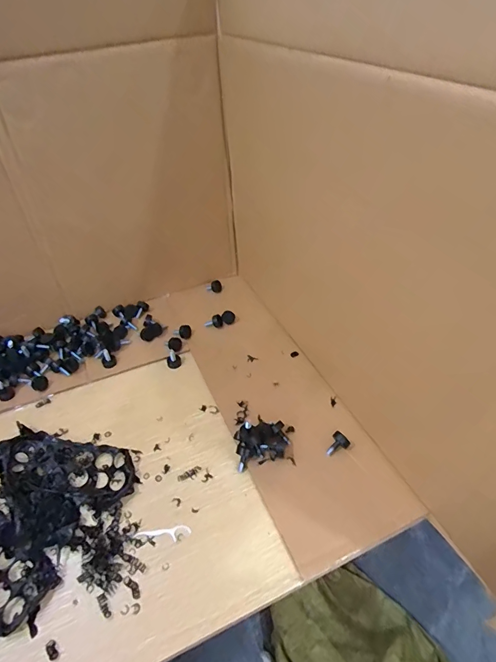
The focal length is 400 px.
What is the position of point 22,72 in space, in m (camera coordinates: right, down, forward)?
(-0.311, -0.356, 0.526)

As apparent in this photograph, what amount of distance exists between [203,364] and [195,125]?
41.7 cm

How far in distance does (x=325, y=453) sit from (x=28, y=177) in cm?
63.0

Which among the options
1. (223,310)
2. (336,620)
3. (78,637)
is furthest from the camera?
(336,620)

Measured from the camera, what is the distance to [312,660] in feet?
2.929

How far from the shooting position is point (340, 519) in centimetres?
50.0

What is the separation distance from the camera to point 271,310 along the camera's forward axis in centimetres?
76.1

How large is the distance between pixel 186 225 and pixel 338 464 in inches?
20.74

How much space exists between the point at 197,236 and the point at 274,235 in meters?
0.183

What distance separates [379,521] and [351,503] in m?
0.036

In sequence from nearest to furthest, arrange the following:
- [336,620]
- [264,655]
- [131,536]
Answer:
[131,536]
[264,655]
[336,620]

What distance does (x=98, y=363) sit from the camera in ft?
2.291

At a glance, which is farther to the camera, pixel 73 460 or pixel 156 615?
pixel 73 460

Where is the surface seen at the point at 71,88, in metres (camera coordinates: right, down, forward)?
(-0.261, -0.358, 0.569)

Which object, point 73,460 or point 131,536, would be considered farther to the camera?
point 73,460

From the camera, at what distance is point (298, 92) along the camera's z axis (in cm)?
59.3

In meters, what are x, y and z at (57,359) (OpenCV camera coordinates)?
(-0.333, 0.050, 0.686)

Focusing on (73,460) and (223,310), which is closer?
(73,460)

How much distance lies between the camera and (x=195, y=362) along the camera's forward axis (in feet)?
2.302

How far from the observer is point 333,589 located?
43.02 inches

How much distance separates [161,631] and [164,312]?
0.511 m

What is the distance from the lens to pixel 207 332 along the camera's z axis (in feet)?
2.446

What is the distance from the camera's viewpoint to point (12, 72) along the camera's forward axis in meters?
0.523
